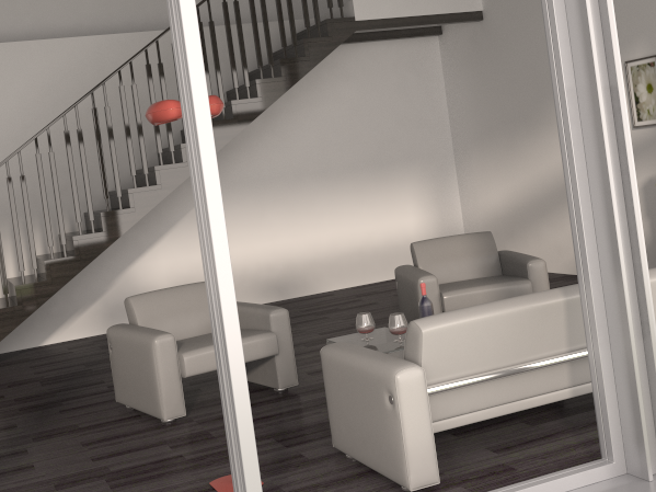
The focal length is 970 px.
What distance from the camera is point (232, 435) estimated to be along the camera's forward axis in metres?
3.37

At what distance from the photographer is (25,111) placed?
30.9 feet

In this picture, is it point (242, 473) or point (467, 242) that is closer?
point (242, 473)

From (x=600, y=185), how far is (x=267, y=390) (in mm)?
3151

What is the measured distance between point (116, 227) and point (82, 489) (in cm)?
430

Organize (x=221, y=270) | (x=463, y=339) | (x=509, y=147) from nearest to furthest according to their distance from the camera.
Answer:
(x=221, y=270) → (x=463, y=339) → (x=509, y=147)

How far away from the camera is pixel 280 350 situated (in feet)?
20.4

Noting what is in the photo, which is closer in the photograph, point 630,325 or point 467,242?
point 630,325

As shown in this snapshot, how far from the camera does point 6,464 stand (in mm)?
5440

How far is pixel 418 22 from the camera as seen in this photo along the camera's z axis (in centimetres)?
995

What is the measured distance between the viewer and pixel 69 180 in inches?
378

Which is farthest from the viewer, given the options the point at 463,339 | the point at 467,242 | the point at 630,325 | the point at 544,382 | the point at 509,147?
the point at 509,147

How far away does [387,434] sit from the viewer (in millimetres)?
4188

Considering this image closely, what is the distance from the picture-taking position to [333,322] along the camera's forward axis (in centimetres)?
865

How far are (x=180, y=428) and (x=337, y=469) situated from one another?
56.1 inches

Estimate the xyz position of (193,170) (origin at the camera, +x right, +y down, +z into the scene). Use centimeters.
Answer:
(-46, -26, 331)

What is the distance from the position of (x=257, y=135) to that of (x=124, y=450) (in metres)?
5.48

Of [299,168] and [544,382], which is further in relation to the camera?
[299,168]

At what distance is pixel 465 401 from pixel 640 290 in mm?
907

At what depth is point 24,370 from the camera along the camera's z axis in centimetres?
829

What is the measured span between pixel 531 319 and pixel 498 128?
6.28 metres

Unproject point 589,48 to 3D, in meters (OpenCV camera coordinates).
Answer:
(1.02, -0.77, 3.76)

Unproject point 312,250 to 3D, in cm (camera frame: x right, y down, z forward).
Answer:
(-17, 4, 1064)
